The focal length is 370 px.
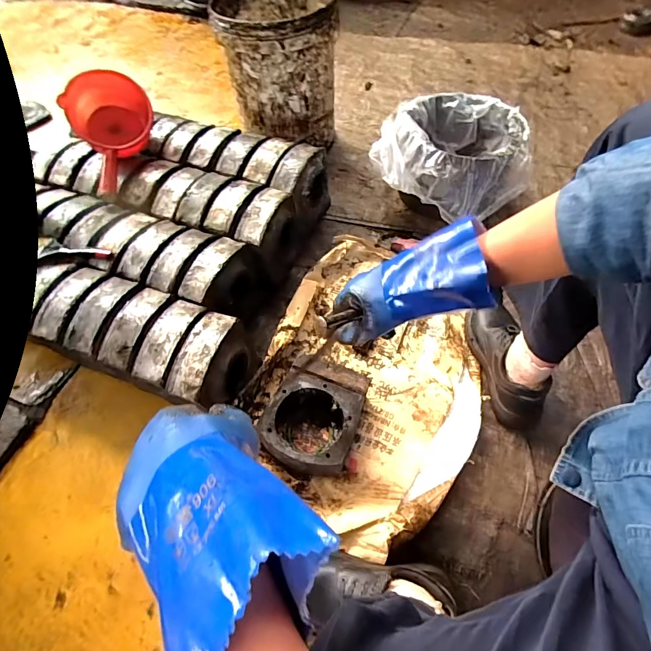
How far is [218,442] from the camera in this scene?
236 millimetres

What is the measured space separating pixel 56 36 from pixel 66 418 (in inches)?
60.96

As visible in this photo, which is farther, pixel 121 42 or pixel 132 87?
pixel 121 42

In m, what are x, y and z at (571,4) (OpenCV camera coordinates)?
(0.764, -0.998, 1.157)

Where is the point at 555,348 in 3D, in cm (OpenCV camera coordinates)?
(35.5, 3.6, 57.6)

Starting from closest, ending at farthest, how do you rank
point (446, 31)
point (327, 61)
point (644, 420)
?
point (644, 420)
point (327, 61)
point (446, 31)

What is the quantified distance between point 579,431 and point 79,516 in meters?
0.742

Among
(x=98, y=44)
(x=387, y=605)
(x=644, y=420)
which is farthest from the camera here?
(x=98, y=44)

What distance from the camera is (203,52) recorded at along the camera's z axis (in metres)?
1.290

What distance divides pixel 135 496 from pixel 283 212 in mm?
626

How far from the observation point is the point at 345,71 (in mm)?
1181

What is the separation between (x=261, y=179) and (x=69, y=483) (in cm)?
68.5

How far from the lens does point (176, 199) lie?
78.4cm

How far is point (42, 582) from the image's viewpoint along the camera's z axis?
581 millimetres

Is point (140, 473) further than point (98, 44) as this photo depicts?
No

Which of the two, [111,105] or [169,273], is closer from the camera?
[169,273]

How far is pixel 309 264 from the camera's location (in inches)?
34.67

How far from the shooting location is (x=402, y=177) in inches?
32.87

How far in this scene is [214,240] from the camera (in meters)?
0.723

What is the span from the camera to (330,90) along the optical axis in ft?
3.018

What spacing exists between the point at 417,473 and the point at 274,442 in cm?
24.8

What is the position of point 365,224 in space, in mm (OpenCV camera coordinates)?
(100, -251, 923)

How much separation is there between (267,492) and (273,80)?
91.5cm
